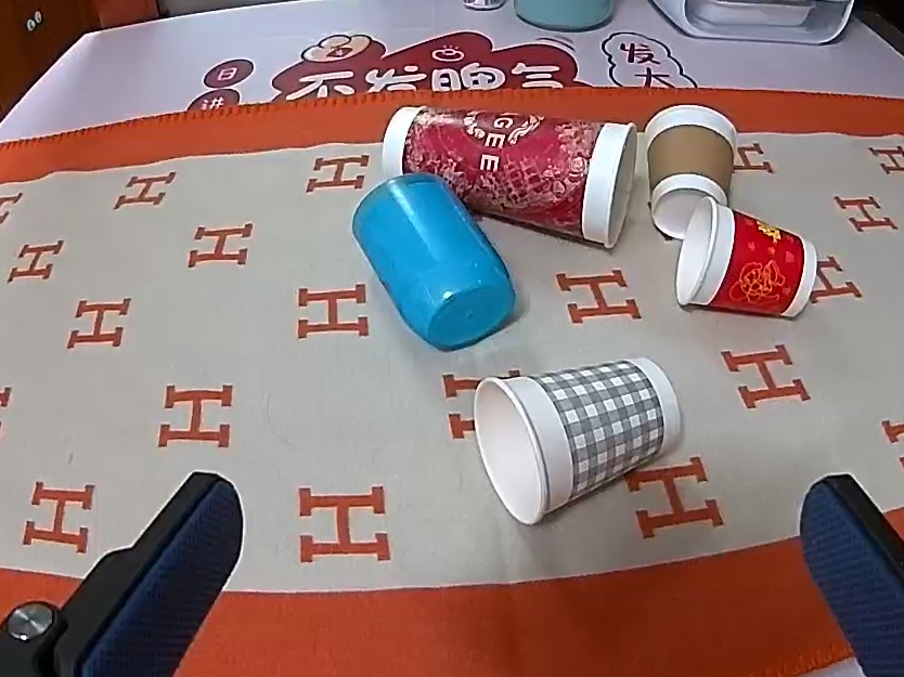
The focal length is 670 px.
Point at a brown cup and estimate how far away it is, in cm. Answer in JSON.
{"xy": [686, 168], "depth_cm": 45.5}
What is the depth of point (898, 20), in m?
2.78
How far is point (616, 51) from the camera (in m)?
0.70
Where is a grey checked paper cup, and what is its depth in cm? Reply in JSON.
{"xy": [575, 437], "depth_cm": 29.6}
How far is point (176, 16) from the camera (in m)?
0.82
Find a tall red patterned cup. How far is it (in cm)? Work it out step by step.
Location: (512, 168)
Opposite edges: (502, 219), (513, 114)
Apparent size = √((513 − 502)² + (219 − 114)²) = 106 px
True size ≈ 7.3 cm
Depth = focal length × true size ÷ apparent size = 670 × 7.3 ÷ 106 = 46.1 cm
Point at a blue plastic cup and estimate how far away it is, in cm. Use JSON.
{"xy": [431, 275], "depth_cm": 37.7}
